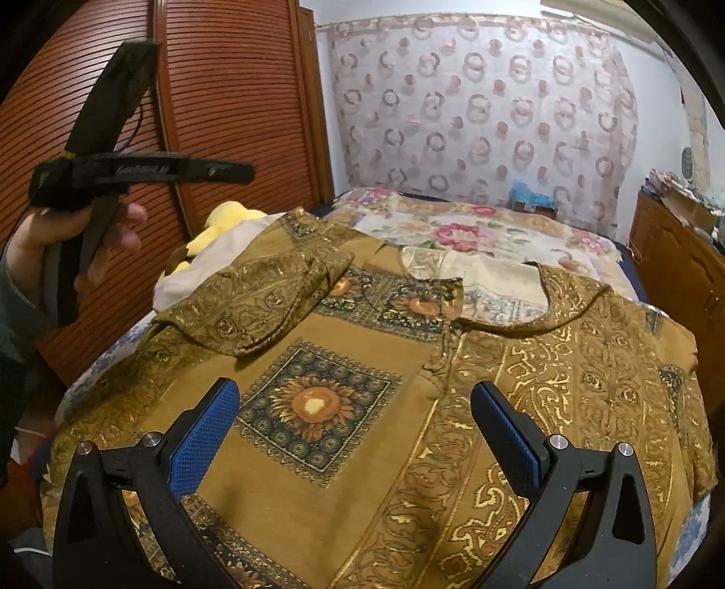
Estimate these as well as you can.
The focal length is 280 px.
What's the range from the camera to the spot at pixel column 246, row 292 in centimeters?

27.2 cm.

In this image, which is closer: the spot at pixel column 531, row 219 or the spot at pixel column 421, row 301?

The spot at pixel column 421, row 301.

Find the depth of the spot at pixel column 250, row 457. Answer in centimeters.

15.0 cm.

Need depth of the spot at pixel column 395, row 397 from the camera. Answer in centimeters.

17.7 cm.

